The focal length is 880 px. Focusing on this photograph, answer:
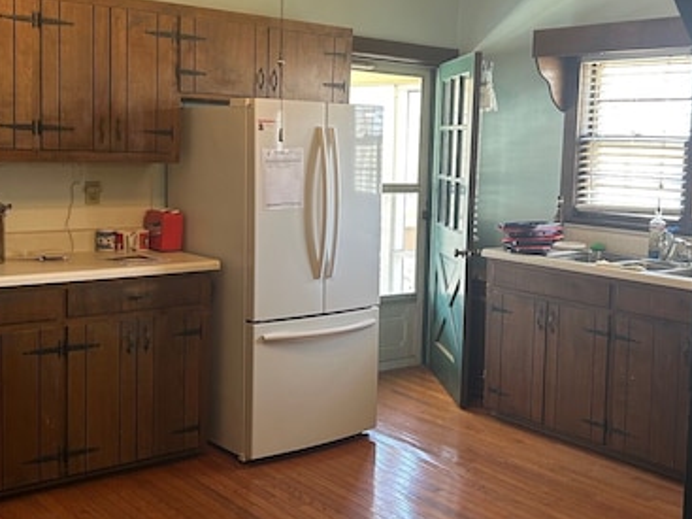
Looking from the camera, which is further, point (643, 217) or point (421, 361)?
point (421, 361)

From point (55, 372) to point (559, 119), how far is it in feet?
9.97

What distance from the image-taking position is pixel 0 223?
3.86 meters

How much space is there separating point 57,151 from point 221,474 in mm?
1591

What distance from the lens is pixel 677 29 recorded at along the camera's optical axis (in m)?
4.19

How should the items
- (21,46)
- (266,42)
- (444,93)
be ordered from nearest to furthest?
(21,46)
(266,42)
(444,93)

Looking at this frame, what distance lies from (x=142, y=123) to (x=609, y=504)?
267cm

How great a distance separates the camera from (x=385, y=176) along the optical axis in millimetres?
5710

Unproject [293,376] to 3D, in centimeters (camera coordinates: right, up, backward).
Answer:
(-24, -54, -415)

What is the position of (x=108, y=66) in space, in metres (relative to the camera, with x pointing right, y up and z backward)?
(-1.06, 0.87, -3.99)

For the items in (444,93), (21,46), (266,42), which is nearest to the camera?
(21,46)

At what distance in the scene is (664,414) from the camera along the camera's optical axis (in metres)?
3.93

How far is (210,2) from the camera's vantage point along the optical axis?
457cm

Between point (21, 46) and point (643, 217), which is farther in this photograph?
point (643, 217)

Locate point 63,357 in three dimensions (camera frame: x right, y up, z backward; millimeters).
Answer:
(-1164, -402, -3729)

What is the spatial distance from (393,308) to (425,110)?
51.7 inches

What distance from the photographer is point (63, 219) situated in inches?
168

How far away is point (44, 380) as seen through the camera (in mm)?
3695

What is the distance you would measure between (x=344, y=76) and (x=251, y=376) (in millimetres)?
1763

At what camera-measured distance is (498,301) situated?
186 inches

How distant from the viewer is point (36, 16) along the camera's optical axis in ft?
12.3

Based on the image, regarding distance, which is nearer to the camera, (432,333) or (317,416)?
(317,416)

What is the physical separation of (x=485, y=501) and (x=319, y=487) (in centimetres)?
71
